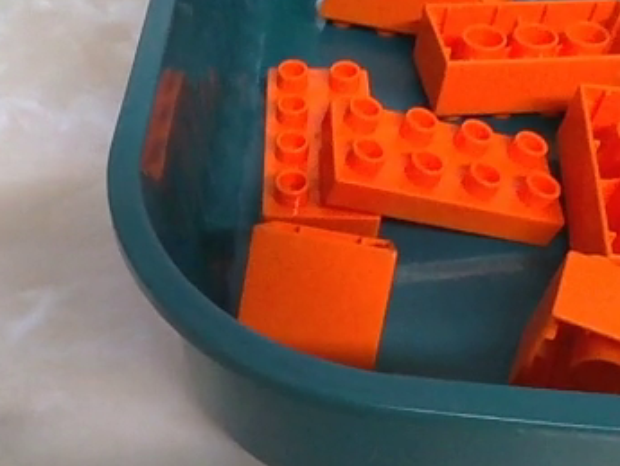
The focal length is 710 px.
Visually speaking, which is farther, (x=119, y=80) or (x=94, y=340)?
(x=119, y=80)

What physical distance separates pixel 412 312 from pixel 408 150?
0.142 feet

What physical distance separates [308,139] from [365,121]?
23 millimetres

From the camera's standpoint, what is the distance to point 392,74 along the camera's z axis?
9.74 inches

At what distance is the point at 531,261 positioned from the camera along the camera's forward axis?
0.195 m

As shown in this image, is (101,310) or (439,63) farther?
(439,63)

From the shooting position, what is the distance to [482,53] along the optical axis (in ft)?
0.725

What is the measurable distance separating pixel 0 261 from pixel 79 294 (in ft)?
0.085

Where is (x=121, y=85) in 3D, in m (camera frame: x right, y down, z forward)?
(-0.064, -0.050, 0.241)

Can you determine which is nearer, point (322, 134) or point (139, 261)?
point (139, 261)

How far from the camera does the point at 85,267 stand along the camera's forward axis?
0.188 meters

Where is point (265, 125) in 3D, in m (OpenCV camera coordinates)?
(-0.014, -0.033, 0.224)

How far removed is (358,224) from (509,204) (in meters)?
0.039

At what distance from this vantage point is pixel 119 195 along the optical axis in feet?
0.375

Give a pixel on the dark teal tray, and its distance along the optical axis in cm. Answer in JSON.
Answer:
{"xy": [392, 443], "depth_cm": 10.9}

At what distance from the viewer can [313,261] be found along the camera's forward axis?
0.152 meters

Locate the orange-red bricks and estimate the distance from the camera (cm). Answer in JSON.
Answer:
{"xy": [439, 162], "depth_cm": 18.8}

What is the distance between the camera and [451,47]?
0.783 feet

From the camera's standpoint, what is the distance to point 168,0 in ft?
0.497
